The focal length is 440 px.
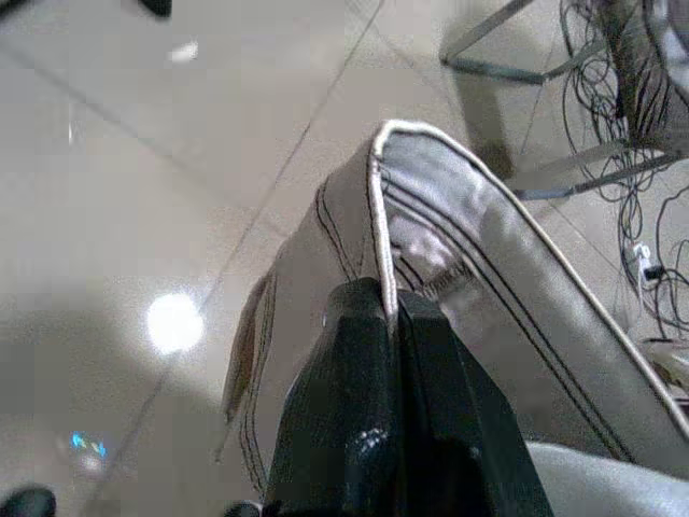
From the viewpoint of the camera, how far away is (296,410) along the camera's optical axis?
2.51 inches

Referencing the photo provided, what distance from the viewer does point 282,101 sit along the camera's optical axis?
34.11 inches

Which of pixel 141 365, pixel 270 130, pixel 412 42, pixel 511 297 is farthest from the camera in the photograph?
pixel 412 42

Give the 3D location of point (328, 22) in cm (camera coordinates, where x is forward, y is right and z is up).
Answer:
(95.3, -4.1, 51.6)

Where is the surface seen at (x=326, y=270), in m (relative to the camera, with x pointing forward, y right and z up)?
(0.123, -0.006, -0.004)

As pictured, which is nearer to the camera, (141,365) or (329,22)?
(141,365)

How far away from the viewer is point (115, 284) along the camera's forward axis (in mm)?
670

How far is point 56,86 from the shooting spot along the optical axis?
670 millimetres

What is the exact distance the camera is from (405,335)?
76 millimetres

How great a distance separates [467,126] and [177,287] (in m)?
0.832

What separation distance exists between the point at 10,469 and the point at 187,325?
28.4 cm

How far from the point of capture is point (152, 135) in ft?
2.403

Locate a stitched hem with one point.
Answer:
[474,226]

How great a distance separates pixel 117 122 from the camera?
27.88 inches

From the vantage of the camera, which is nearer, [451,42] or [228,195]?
[228,195]

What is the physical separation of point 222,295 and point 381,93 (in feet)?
1.930

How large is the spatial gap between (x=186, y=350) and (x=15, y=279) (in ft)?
0.843

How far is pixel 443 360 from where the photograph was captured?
0.233 ft
